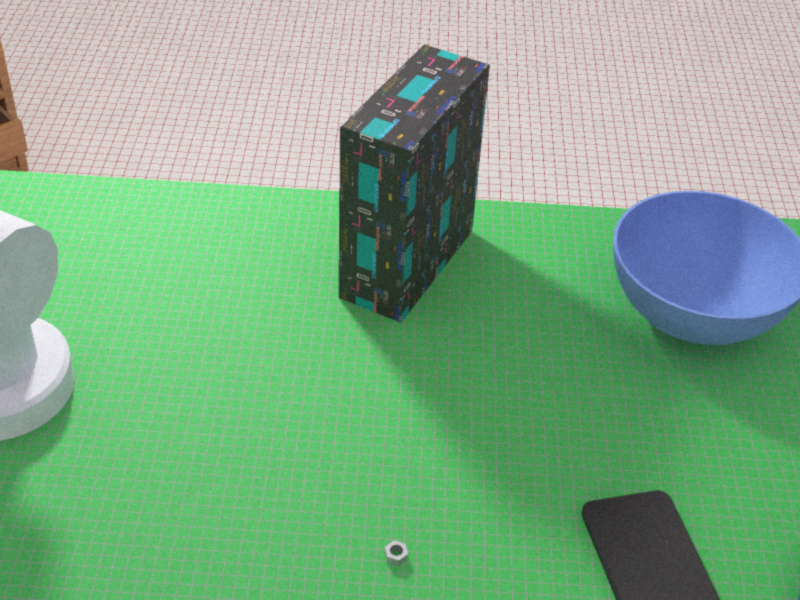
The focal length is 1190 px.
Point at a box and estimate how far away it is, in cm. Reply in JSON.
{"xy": [409, 180], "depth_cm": 99.0}
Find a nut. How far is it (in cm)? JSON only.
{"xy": [398, 548], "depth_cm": 91.5}
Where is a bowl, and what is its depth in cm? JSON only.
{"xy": [707, 266], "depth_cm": 116.2}
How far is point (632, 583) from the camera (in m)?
0.895
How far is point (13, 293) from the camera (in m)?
0.908
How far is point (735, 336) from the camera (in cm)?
104.1
